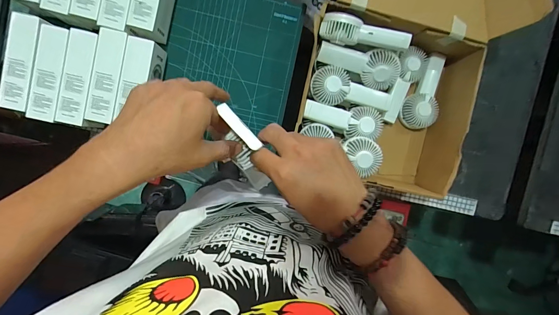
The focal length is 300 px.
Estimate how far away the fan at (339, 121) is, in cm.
50.3
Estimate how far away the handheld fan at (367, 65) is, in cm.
49.8
